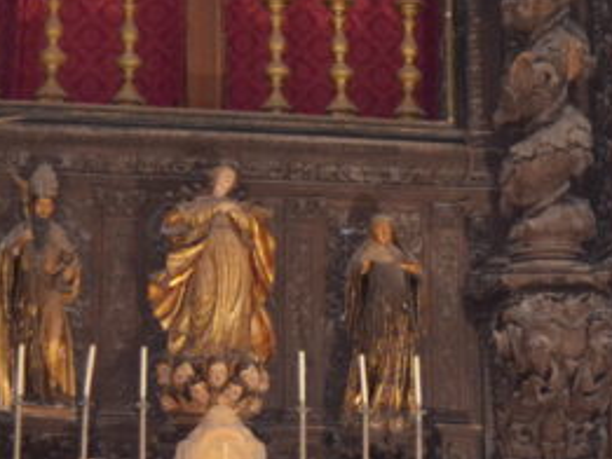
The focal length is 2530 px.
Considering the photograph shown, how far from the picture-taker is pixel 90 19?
762 inches

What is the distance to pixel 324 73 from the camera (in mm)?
19600

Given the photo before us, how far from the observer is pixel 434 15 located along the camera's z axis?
1954 cm

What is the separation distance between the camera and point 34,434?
692 inches

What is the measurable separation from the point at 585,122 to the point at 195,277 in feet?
10.2

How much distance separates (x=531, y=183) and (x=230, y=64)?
8.79 ft

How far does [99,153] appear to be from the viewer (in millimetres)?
18396

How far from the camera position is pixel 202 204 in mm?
17576

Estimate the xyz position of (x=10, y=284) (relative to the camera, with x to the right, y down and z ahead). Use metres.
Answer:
(-2.04, 0.38, 17.66)

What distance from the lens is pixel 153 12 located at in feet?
64.0

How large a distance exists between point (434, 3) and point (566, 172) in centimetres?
210

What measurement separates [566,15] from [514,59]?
0.52 m

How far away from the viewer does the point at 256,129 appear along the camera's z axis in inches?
734

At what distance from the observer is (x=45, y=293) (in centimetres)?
1760

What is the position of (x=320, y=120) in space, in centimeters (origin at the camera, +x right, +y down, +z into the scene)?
(11, -80, 1870)

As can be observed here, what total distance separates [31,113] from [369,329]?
291cm

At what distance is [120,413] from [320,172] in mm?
2334

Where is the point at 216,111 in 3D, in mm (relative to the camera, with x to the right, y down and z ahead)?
(-653, -871, 18739)
